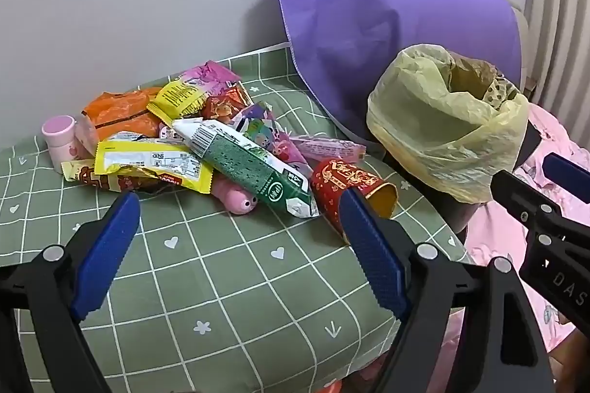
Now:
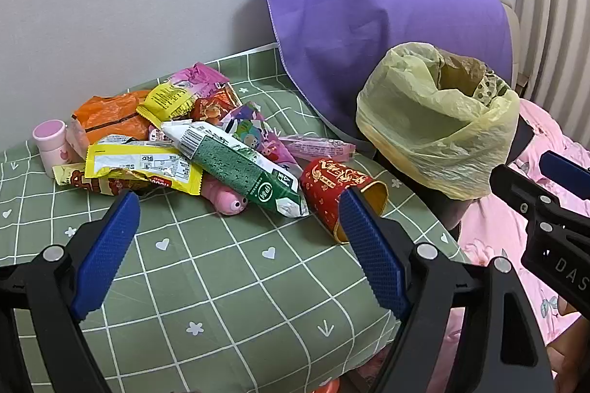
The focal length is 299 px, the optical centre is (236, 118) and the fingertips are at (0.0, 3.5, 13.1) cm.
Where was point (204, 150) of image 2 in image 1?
[215, 148]
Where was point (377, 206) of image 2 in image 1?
[384, 208]
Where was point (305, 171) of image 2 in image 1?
[315, 171]
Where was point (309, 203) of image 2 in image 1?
[319, 204]
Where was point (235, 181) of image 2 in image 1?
[246, 180]
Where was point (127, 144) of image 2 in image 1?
[137, 142]
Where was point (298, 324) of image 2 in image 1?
[306, 325]
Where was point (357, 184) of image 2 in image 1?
[367, 185]
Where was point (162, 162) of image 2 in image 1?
[173, 160]
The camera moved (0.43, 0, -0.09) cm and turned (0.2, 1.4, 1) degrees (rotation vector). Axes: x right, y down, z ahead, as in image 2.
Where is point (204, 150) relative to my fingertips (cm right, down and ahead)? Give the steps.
Match in image 1: (215, 148)
Lens distortion: small
Corrected for the turn = (215, 148) rotated by (-0.2, -1.4, -1) degrees = (208, 150)
Disparity in x = 208 - 204 = 4 px, too small to triangulate
Depth by eye: about 29.4 cm
Right of the camera = (x - centre x) * depth / focal length = (204 - 236) * 29.4 / 299 = -3.1 cm
Down from the camera = (y - centre y) * depth / focal length = (150 - 118) * 29.4 / 299 = 3.1 cm
Offset = (right, down, depth) - fingertips = (-3.1, 3.1, 29.4) - (0.0, 3.5, 13.1) = (-3.1, -0.4, 16.3) cm
If I closed now, would that point be between the fingertips? no
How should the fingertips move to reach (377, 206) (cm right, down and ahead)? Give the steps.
Match in image 1: (384, 208)
Lens distortion: too large to triangulate
Depth by eye: about 27.9 cm
Right of the camera: about 14.8 cm
Down from the camera: about 9.3 cm
Offset = (right, down, depth) - fingertips = (14.8, 9.3, 27.9) - (0.0, 3.5, 13.1) = (14.8, 5.8, 14.8) cm
If I closed now, would that point be between the fingertips? no
